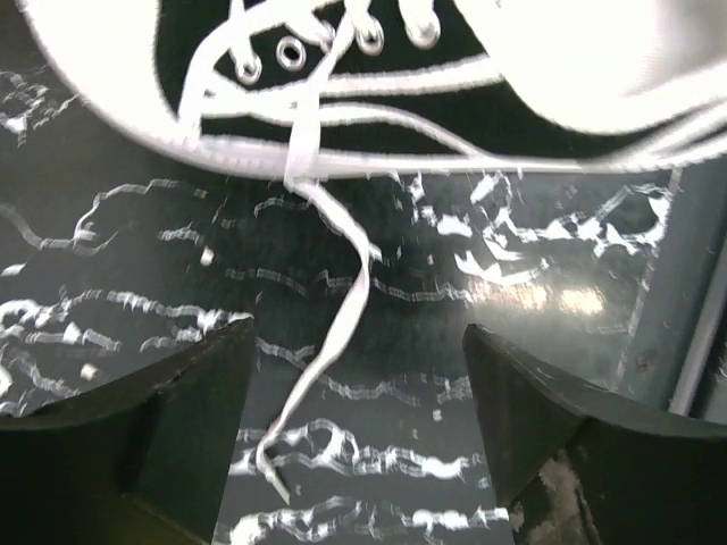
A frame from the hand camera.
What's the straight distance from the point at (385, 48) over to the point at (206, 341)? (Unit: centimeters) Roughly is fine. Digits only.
9

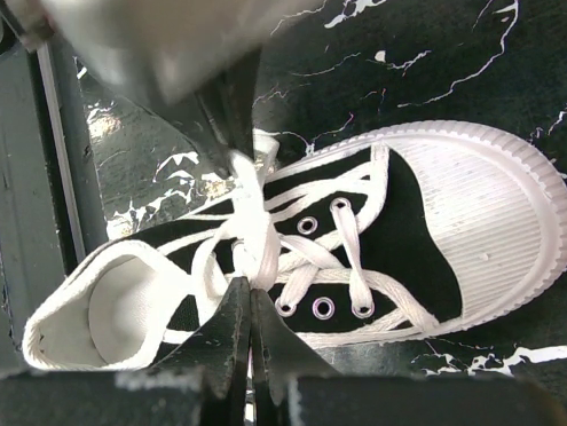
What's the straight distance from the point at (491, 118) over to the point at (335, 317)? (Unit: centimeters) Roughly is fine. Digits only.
12

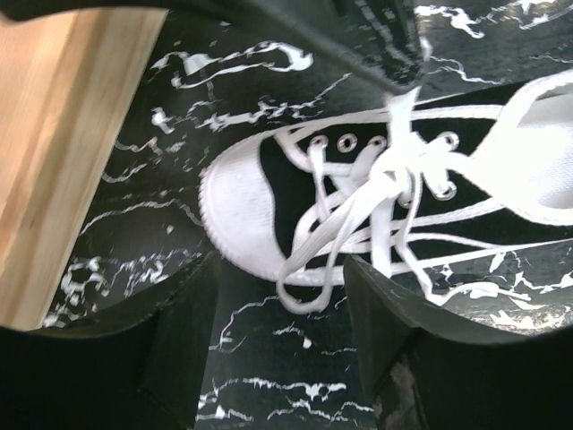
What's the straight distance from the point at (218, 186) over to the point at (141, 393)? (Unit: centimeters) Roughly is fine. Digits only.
14

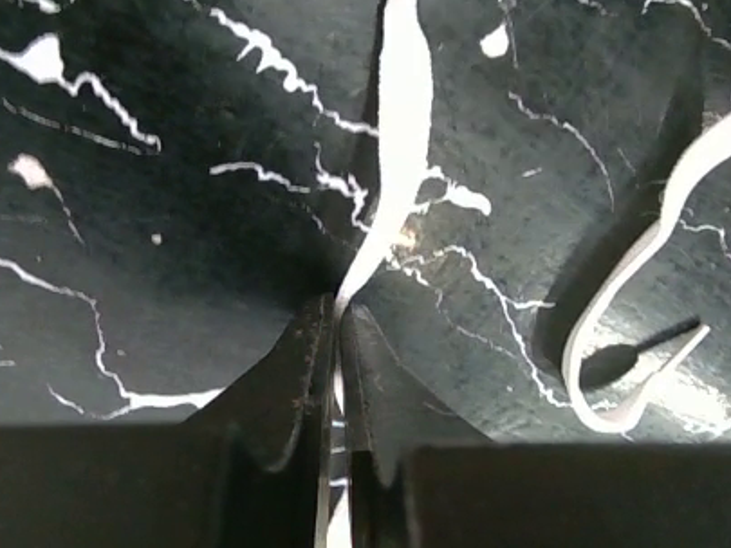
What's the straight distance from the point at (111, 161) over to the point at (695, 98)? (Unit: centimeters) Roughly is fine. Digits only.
12

